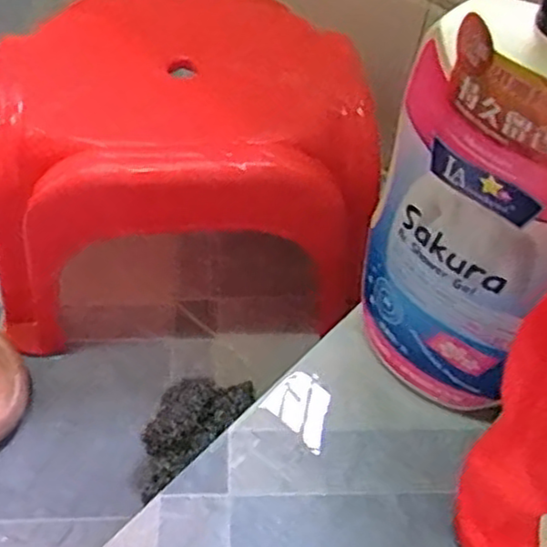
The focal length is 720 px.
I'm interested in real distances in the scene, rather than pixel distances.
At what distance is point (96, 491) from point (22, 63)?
36.7cm

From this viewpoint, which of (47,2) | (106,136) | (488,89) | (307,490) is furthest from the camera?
(47,2)

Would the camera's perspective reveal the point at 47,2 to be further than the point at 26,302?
Yes

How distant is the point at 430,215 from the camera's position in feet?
1.259

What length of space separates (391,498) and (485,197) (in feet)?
0.670

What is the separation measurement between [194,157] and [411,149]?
0.732 feet

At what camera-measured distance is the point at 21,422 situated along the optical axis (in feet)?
2.062

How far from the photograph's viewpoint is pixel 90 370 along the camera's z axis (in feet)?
2.230

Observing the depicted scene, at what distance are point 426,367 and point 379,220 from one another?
0.100 meters

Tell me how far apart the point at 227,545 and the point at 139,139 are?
310 millimetres

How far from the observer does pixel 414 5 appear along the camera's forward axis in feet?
2.280

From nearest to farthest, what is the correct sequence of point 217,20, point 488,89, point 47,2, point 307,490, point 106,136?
1. point 488,89
2. point 307,490
3. point 106,136
4. point 217,20
5. point 47,2

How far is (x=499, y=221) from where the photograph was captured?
35.3 centimetres

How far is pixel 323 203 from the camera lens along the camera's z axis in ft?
1.852

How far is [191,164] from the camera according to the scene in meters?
0.546

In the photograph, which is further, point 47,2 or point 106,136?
point 47,2

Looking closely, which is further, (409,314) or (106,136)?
(106,136)

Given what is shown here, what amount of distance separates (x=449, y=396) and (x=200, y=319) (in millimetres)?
311

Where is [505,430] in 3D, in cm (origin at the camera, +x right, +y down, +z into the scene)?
(11.0, 7.5, 34.6)

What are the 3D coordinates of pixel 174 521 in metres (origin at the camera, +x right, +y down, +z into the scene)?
(-0.058, 0.145, 0.429)

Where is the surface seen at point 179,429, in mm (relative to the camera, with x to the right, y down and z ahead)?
(-77, 128, 598)

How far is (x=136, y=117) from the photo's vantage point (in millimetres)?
584

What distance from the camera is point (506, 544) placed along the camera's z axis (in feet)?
1.293
